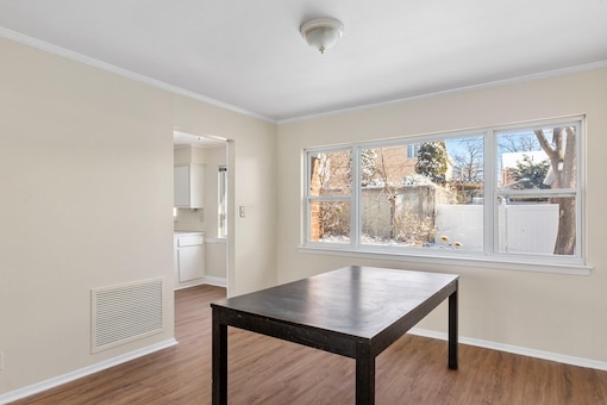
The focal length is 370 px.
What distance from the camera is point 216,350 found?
205cm

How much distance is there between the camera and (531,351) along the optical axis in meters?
3.20

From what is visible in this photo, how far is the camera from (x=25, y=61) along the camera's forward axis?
2.49m

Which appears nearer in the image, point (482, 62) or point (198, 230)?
point (482, 62)

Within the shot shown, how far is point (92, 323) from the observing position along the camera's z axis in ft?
9.21

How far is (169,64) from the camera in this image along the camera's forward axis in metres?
2.94

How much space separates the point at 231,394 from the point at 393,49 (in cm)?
268

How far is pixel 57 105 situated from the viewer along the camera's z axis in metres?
2.65

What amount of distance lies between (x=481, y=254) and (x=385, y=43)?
85.1 inches

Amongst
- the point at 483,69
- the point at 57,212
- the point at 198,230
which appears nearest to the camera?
the point at 57,212

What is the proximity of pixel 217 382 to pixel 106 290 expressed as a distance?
143 centimetres

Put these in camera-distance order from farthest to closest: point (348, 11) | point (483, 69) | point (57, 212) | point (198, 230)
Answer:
1. point (198, 230)
2. point (483, 69)
3. point (57, 212)
4. point (348, 11)

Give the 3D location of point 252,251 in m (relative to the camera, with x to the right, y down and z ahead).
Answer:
(-0.62, 0.60, 4.46)

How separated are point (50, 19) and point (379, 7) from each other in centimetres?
197

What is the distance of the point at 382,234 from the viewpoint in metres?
4.16

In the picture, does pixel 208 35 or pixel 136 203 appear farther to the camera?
pixel 136 203

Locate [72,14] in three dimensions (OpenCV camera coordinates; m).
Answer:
(-1.38, -1.11, 2.18)

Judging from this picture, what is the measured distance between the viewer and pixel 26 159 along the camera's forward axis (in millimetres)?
2479

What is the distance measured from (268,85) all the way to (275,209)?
1808mm

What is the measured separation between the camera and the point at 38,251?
8.25 ft

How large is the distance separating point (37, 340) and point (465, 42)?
11.8ft

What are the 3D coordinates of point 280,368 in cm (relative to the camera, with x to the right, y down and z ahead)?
(-19, 133, 292)

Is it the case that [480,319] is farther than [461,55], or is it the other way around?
[480,319]
